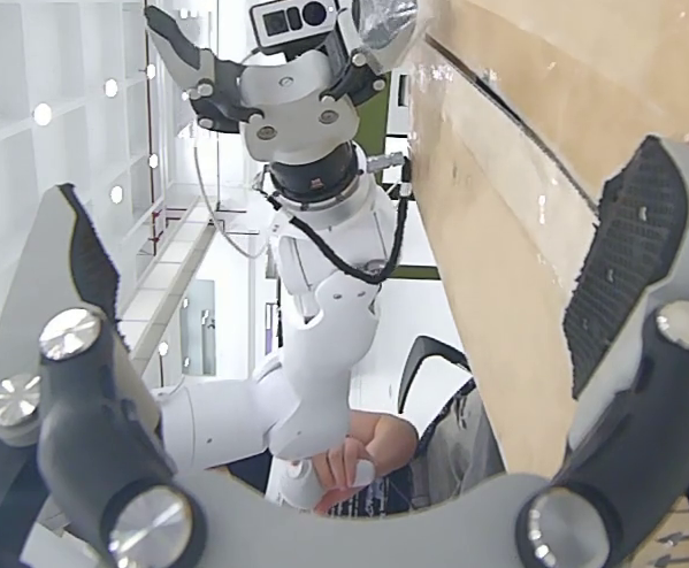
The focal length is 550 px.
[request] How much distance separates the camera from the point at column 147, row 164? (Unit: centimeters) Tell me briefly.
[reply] The point at column 147, row 164 sits about 715.5 cm away.
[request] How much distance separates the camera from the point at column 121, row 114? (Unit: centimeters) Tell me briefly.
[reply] The point at column 121, row 114 sits about 658.3 cm away.
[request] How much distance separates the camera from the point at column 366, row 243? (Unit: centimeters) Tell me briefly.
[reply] The point at column 366, row 243 sits about 40.6 cm away.
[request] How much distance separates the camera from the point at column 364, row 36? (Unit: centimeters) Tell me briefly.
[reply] The point at column 364, row 36 sits about 28.0 cm away.
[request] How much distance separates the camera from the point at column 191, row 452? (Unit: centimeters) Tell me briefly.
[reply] The point at column 191, row 452 sits about 61.2 cm away.
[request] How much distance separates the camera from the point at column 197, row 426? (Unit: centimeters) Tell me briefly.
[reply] The point at column 197, row 426 sits about 60.6 cm away.
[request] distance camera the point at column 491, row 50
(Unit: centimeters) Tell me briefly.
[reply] 19.3 cm.
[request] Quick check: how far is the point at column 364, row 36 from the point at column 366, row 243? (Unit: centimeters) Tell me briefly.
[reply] Estimated: 16.3 cm.
